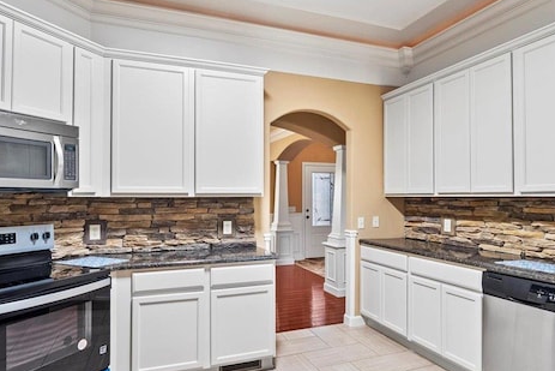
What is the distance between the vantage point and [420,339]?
125 inches

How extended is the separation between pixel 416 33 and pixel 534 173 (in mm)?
1942

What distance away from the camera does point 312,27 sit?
12.3ft

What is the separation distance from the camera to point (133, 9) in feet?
10.8

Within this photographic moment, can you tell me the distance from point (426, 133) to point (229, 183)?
72.3 inches

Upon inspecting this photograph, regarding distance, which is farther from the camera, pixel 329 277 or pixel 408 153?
pixel 329 277

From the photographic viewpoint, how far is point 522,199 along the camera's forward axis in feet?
9.80

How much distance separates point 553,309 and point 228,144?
2.43 metres

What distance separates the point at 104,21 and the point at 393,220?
10.8 ft

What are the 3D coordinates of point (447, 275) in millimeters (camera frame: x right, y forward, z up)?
(1273, 2907, -673)

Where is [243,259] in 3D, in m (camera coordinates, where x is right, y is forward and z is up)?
(-0.25, 2.93, -0.56)

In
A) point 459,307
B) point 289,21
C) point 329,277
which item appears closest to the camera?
point 459,307

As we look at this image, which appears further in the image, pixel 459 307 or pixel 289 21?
pixel 289 21

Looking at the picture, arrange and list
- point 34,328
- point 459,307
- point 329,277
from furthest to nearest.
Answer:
point 329,277 > point 459,307 > point 34,328

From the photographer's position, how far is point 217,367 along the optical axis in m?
2.88

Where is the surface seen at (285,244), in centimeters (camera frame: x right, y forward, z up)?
(18, 817, -123)

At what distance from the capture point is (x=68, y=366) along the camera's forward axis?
86.3 inches

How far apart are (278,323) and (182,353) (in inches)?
63.0

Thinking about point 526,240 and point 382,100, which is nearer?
point 526,240

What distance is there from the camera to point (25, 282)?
2.07 metres

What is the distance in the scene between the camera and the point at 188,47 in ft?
11.5

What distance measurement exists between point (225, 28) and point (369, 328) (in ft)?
10.5

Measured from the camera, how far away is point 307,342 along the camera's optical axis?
11.8 ft
